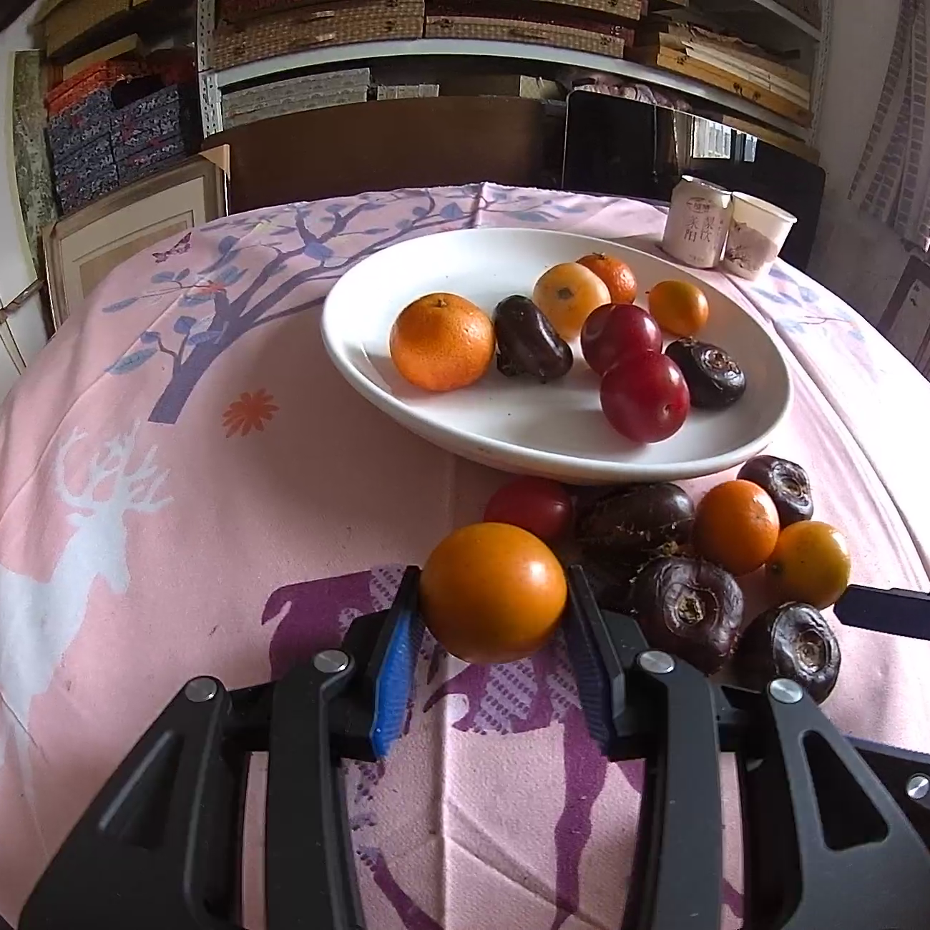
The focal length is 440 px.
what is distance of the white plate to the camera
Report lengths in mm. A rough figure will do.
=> It's about 189 mm away.
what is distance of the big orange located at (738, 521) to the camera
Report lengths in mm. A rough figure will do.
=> It's about 135 mm away.
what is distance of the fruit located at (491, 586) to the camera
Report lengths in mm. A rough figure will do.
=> It's about 96 mm away.
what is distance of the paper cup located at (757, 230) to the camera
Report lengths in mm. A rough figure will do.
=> It's about 331 mm away.
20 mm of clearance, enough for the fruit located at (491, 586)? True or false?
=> False.
